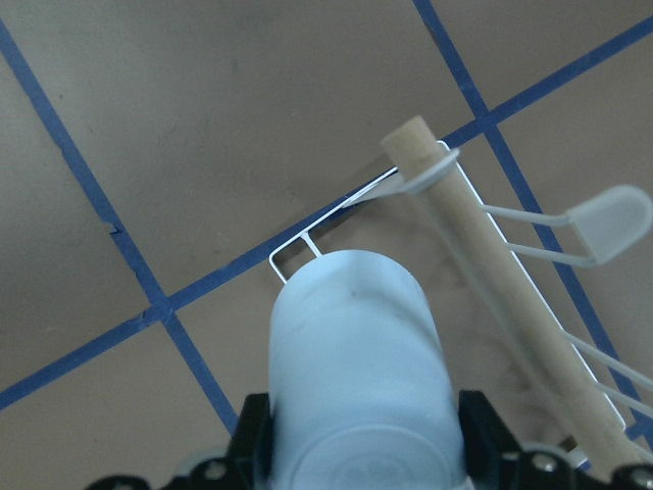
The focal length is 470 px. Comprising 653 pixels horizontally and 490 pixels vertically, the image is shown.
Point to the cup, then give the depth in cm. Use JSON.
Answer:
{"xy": [357, 357], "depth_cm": 14.0}

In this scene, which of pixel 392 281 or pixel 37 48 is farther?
pixel 37 48

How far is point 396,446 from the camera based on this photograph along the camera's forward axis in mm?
126

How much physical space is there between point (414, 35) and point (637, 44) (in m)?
0.15

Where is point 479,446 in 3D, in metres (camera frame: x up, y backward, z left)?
(-0.056, -0.131, -0.041)

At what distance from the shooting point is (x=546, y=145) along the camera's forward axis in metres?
0.31

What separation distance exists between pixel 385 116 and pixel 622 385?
242 millimetres

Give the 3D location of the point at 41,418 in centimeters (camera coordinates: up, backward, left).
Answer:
(-10.7, -29.2, 17.8)

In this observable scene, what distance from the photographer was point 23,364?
0.29 meters

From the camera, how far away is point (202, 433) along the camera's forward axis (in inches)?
11.82

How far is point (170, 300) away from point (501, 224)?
0.714 feet

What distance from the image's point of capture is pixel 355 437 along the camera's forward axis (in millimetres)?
125

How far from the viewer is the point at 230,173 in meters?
0.30

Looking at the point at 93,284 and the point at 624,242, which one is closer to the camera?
the point at 624,242

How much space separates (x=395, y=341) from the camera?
148 millimetres

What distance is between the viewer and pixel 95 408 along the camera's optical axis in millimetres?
295

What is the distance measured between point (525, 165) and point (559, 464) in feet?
0.79

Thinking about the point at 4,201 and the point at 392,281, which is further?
the point at 4,201
